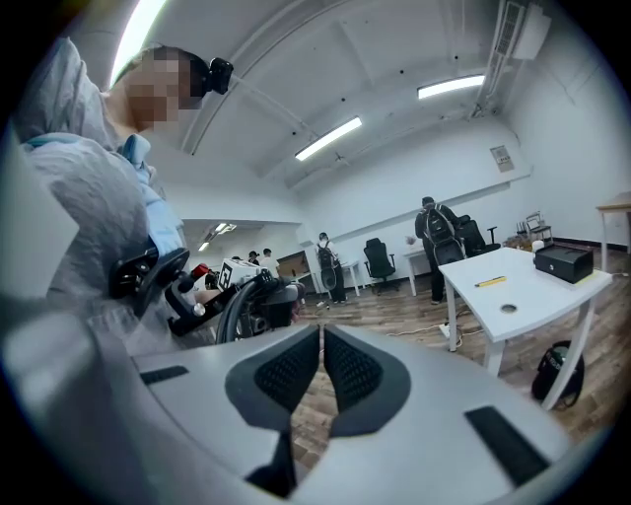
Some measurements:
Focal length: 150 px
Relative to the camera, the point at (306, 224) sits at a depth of 4.0 meters.
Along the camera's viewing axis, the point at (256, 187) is 2.9 meters out.
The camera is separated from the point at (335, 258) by 3.1 meters.
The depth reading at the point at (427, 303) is 1.8 meters.
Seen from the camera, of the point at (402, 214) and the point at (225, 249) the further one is the point at (225, 249).
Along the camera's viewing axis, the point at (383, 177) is 2.9 meters out.
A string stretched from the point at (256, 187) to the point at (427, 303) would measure 3.7 meters.
